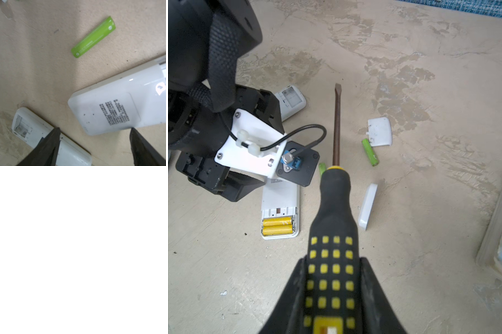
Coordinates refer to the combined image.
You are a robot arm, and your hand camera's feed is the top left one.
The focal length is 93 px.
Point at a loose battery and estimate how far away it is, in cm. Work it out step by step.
Pixel: (93, 37)
Opposite edges: (73, 55), (113, 21)
Apparent size = √((113 - 73)² + (55 - 21)²) = 52 px
Real size ≈ 4.3 cm
Depth = focal length · real size / apparent size = 93 · 4.3 / 52 = 7.7 cm
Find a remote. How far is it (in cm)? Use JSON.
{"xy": [117, 100], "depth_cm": 8.4}
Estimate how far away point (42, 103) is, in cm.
13.4
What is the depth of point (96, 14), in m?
0.08
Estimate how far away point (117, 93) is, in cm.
8.2
